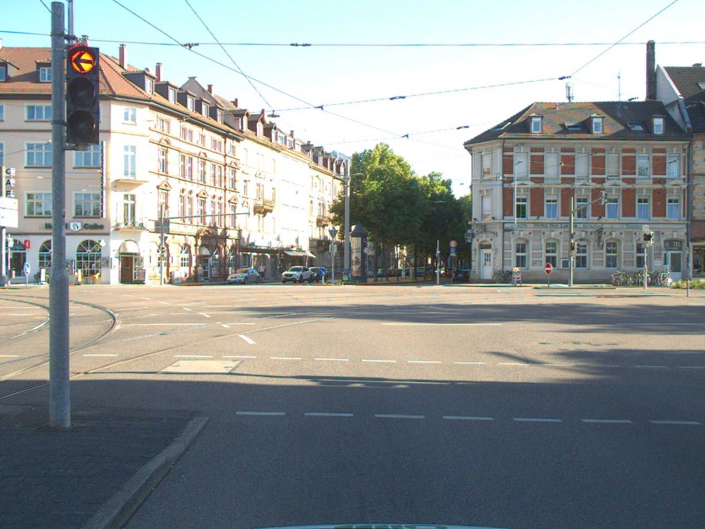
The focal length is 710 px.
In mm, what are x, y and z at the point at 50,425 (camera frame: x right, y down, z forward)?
(-2670, 1353, 6293)

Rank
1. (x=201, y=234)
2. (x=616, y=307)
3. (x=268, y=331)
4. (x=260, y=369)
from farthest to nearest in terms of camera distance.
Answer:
(x=201, y=234)
(x=616, y=307)
(x=268, y=331)
(x=260, y=369)

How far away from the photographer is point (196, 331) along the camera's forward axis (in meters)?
14.5

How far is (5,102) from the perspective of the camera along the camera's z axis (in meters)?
57.0

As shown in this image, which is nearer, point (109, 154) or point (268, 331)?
point (268, 331)

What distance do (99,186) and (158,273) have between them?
332 inches

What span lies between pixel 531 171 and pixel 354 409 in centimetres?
5331

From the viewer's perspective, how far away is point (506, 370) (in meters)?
10.1

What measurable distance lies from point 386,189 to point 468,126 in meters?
47.4

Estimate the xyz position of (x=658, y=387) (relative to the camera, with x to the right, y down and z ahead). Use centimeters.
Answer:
(384, 147, 895)

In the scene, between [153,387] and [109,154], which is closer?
[153,387]

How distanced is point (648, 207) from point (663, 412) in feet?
182

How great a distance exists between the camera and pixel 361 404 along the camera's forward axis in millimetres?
7538

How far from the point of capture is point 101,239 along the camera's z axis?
187ft

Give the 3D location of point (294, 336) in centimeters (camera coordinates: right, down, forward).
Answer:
(-112, 133, 1386)

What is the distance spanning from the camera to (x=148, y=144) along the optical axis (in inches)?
2314

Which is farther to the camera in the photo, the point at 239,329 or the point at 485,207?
the point at 485,207

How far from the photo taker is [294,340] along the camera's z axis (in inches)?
516

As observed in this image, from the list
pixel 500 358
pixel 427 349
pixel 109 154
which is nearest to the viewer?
pixel 500 358

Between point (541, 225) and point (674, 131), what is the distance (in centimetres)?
1358

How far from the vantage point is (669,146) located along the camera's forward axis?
5813cm

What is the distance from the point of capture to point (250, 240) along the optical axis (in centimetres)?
7877

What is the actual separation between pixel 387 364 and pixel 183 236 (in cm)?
5715
